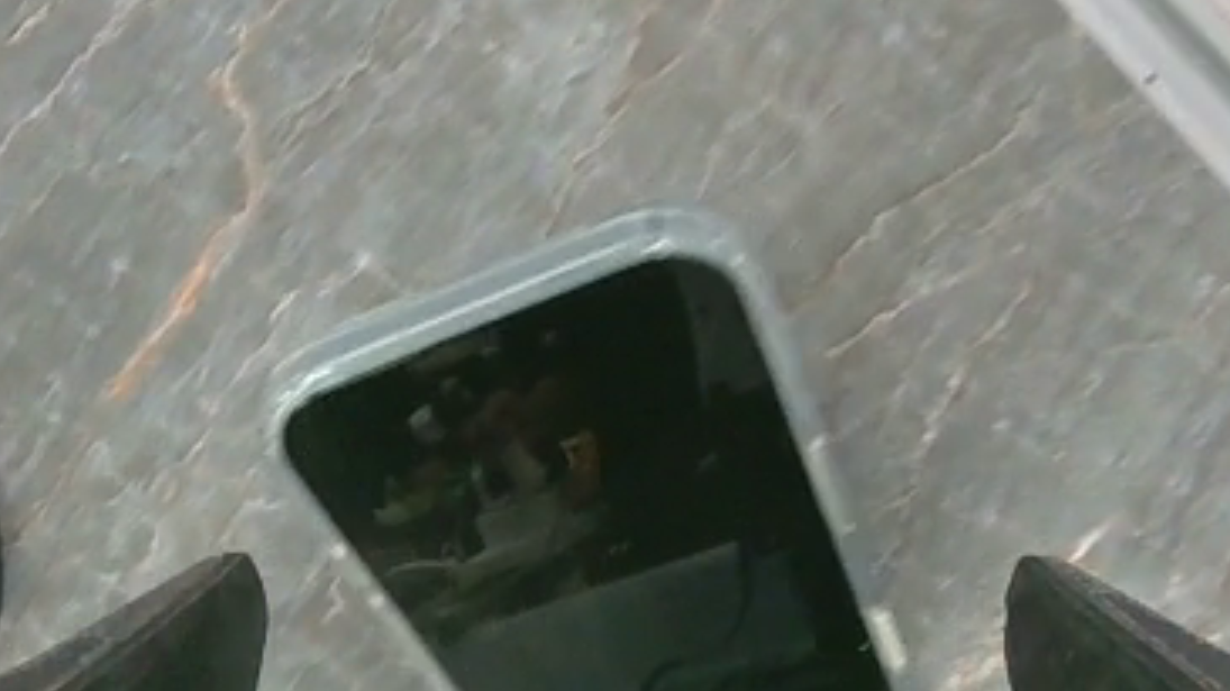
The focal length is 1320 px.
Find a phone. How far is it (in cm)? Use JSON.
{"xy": [554, 453], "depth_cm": 19.1}
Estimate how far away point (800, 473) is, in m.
0.202
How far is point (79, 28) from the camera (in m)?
0.420
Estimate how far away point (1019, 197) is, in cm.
35.9
